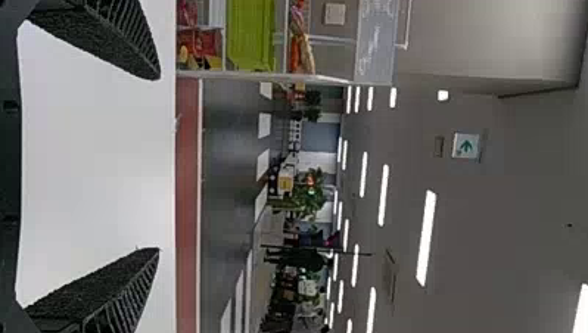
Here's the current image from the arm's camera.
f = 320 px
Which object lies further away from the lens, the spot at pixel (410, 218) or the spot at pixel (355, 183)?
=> spot at pixel (355, 183)
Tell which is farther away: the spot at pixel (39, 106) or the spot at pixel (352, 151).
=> spot at pixel (352, 151)
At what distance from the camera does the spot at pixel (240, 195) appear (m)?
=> 5.07
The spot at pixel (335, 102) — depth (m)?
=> 7.96
